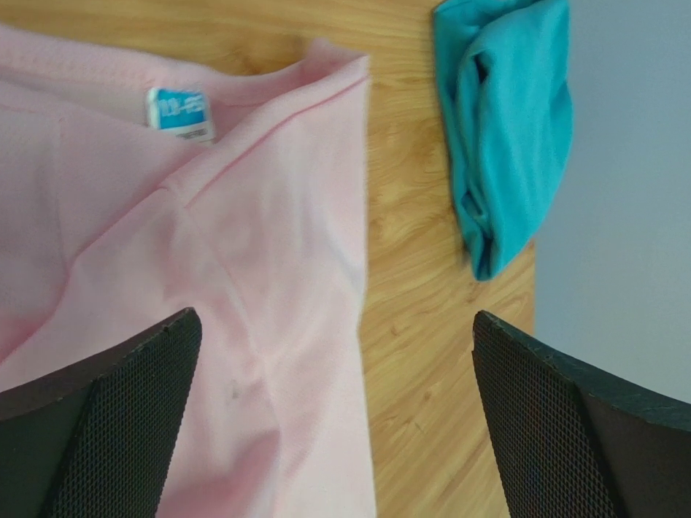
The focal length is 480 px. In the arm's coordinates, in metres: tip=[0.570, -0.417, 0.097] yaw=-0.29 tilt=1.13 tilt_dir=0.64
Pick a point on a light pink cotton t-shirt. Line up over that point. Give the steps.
Light pink cotton t-shirt: pixel (63, 225)
Going straight down, the gripper lands at: (203, 298)
Error right in the image ≈ -0.053 m
Error up in the image ≈ 0.029 m
Image right, in the arm's axes = (cos(yaw), sin(yaw)) = (cos(-0.29), sin(-0.29)) = (0.958, -0.286)
Image up, in the arm's axes = (-sin(yaw), cos(yaw)) = (0.286, 0.958)
Move = error right × image right + error up × image up = -0.053 × (0.958, -0.286) + 0.029 × (0.286, 0.958) = (-0.042, 0.043) m
Target = tip + move = (0.570, -0.417) + (-0.042, 0.043) = (0.528, -0.374) m
Length of the move = √((-0.042)² + 0.043²) = 0.060 m
Lined up to begin with (within 0.02 m)? 0.060 ≥ 0.02, so no
